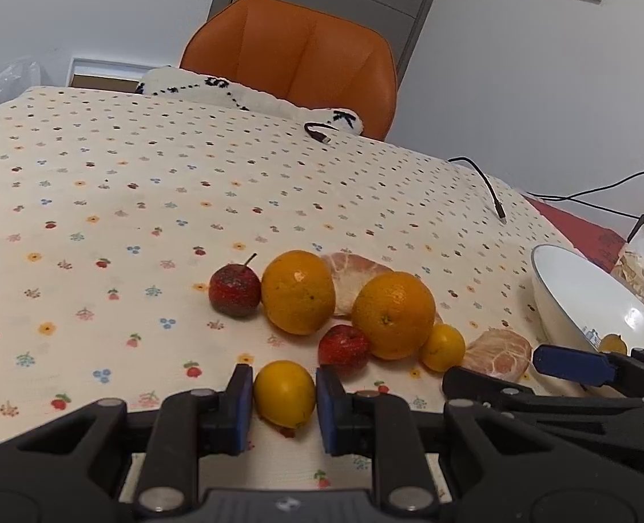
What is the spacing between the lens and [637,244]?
45.3 centimetres

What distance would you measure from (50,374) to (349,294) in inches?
6.10

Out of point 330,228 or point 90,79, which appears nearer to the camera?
point 330,228

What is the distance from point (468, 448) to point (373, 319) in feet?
0.397

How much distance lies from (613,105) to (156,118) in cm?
110.9

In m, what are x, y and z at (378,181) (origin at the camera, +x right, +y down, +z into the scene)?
(0.060, -0.083, 0.436)

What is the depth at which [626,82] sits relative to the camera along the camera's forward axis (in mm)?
837

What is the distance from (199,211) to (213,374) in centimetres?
13.4

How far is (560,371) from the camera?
0.218 m

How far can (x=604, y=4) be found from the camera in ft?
2.803

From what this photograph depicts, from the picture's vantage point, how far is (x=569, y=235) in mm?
603

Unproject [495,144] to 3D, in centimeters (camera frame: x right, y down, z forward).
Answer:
(58.0, -38.8, 129.9)

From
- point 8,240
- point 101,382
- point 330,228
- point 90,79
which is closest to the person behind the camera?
point 101,382

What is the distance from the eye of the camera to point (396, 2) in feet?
5.148

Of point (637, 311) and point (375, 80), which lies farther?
point (375, 80)

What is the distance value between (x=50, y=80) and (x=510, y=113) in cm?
165.2

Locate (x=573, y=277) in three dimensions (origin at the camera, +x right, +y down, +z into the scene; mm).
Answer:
(244, 14, 360)

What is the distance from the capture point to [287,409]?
14.3cm

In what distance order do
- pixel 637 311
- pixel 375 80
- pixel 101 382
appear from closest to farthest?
pixel 101 382 < pixel 637 311 < pixel 375 80

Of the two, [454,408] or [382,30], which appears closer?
[454,408]

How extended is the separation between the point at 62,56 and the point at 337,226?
158.7cm

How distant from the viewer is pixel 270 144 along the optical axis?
421 millimetres

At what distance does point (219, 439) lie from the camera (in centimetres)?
9.5
